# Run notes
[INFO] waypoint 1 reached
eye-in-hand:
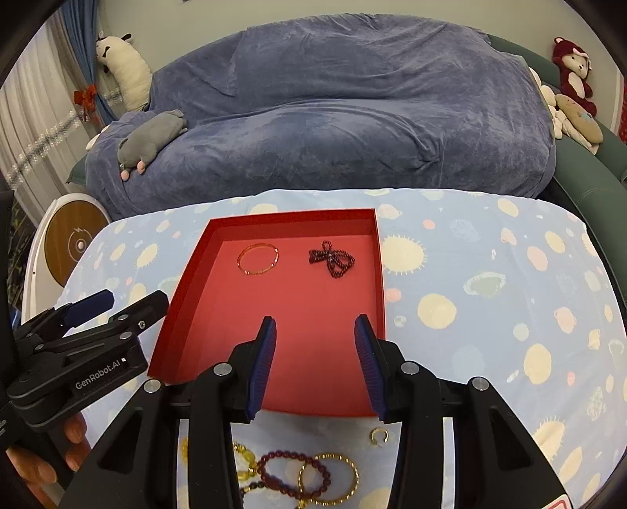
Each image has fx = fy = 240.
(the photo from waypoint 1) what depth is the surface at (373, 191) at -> Roughly 396 mm
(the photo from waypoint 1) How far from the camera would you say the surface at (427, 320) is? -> Roughly 247 mm
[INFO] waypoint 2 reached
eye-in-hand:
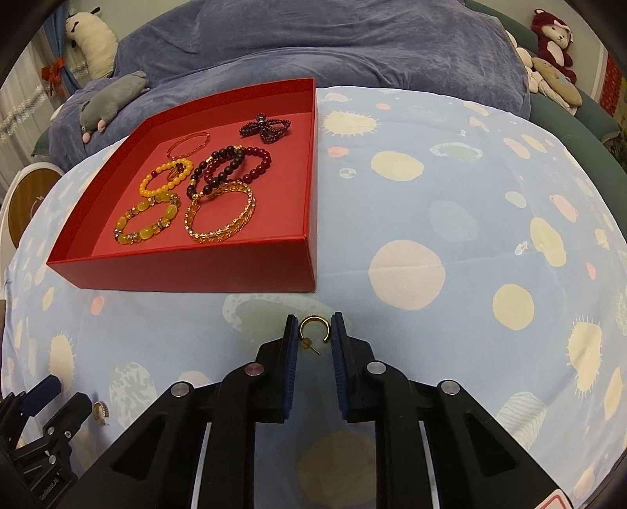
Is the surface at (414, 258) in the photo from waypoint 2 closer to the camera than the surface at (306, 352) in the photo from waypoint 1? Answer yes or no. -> Yes
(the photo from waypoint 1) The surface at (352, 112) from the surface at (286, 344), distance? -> Roughly 838 mm
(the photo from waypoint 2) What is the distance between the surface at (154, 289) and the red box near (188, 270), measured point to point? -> Roughly 52 mm
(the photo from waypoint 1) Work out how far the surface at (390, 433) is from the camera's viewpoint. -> Roughly 181 mm
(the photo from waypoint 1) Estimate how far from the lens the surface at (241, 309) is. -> Roughly 293 mm
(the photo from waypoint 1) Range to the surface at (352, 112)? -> Roughly 764 mm
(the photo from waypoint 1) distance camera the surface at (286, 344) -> Roughly 257 mm
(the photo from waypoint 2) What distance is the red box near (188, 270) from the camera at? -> Roughly 116 mm
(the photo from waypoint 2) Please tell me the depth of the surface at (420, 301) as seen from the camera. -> Roughly 129 mm
